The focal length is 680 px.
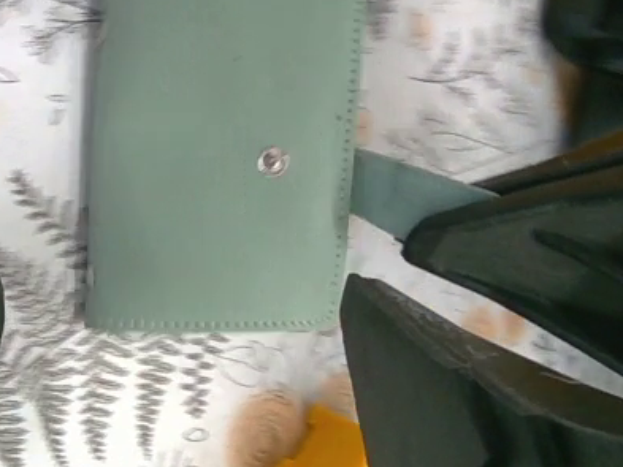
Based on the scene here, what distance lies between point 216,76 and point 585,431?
15.0cm

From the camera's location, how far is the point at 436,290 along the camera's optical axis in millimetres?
338

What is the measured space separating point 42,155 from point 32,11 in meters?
0.04

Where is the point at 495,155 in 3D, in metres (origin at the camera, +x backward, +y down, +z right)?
(-0.371, -0.040, 0.092)

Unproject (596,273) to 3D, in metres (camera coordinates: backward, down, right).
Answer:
(-0.201, 0.010, 0.075)

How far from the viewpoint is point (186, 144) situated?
19.5 centimetres

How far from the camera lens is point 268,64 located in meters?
0.20

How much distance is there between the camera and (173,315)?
201 millimetres

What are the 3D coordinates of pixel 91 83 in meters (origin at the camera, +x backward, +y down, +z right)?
(-0.195, -0.045, -0.066)

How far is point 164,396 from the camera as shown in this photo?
0.728 ft

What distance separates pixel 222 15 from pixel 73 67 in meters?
0.05

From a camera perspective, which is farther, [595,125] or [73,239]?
[595,125]

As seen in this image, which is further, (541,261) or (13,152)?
(541,261)

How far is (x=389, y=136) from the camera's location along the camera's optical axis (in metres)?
0.30

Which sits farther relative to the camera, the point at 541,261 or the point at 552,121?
the point at 552,121

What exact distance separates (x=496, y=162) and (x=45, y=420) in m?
0.27

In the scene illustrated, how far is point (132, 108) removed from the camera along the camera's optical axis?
0.622 ft

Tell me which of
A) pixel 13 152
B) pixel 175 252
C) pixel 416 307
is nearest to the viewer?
pixel 416 307

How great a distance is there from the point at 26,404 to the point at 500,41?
29.5 centimetres

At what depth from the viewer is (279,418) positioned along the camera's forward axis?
0.862ft

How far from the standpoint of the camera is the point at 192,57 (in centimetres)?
19.3

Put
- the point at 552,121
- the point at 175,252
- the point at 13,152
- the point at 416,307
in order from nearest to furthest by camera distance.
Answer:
1. the point at 416,307
2. the point at 13,152
3. the point at 175,252
4. the point at 552,121

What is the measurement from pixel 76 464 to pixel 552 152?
322mm
